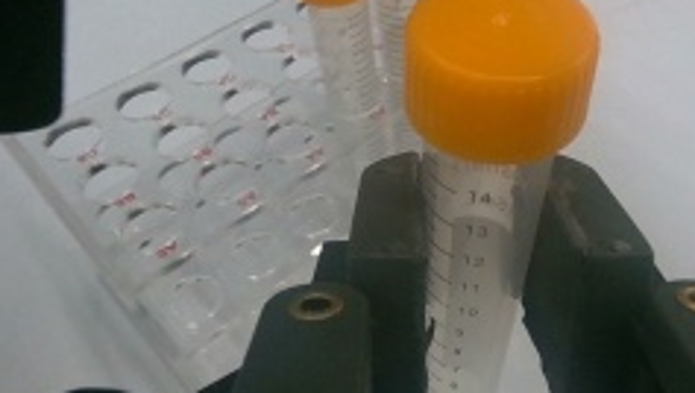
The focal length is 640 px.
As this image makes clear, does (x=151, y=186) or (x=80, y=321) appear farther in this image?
(x=80, y=321)

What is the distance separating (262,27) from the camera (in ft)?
0.779

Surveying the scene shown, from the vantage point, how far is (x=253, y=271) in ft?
0.667

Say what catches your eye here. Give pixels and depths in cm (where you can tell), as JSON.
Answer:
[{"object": "orange cap", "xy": [497, 68], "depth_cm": 5.5}, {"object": "clear rack", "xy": [203, 227]}]

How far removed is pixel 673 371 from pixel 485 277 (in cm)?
2.5

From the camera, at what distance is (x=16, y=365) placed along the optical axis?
0.238 meters

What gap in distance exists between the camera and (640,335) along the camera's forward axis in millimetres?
72

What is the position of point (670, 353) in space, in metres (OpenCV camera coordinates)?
(0.034, 0.017, 0.063)

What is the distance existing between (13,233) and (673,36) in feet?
1.054

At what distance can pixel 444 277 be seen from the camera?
3.19 inches

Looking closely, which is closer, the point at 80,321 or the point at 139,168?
the point at 139,168

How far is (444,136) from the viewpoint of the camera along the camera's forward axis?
0.199 ft

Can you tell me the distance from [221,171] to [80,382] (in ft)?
0.318

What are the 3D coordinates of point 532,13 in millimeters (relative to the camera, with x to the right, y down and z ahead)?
(18, -18, 60)

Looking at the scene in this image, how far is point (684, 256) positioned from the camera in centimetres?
22.8

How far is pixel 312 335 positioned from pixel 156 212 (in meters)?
0.129

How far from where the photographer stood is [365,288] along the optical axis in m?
0.074

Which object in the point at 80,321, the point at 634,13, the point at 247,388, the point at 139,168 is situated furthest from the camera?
the point at 634,13
